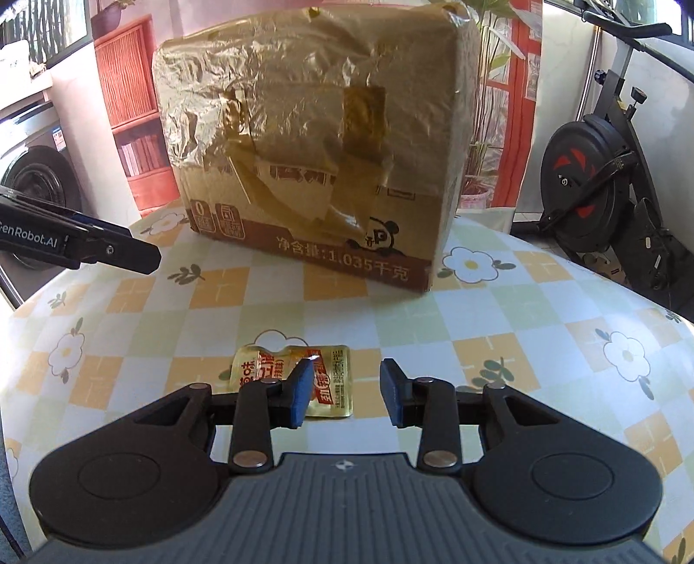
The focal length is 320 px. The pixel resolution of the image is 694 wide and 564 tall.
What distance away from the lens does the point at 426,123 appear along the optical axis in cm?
18.1

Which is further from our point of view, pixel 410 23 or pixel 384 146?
pixel 384 146

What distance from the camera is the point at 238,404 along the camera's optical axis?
0.08m

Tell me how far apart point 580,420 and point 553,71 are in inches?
53.30

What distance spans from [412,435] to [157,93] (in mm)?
376

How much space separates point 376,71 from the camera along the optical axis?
169 mm

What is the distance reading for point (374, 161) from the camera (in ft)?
0.69

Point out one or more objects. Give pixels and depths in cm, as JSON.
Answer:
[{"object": "box", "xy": [312, 143], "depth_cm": 22.1}]

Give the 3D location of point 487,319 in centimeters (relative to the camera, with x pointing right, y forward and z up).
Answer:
(11.8, 24.7, -2.8)

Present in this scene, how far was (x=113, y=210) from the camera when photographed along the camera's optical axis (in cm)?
119.0

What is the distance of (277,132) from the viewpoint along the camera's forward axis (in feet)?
0.74

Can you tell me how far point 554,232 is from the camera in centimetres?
106.6

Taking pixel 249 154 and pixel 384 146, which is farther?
pixel 249 154

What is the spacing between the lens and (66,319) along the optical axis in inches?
10.70

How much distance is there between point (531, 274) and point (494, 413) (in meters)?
0.27

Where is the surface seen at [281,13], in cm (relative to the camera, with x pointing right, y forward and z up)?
(-4.1, 15.6, 18.2)

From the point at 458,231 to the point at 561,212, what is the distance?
95.9cm

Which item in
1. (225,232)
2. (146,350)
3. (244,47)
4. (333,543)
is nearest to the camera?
(333,543)
